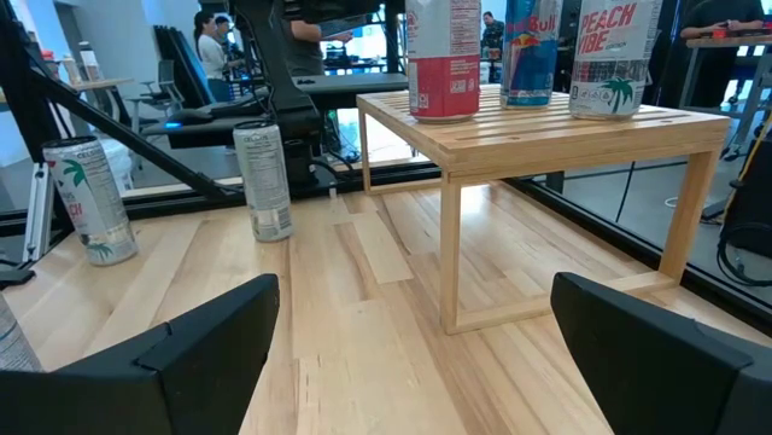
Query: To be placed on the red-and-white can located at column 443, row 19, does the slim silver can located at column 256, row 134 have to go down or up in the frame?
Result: Up.
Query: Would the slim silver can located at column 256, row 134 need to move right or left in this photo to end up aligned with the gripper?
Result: Right.
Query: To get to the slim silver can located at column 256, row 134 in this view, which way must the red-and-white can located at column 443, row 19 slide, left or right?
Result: Left.
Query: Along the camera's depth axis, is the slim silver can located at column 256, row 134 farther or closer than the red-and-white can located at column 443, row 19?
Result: Farther.
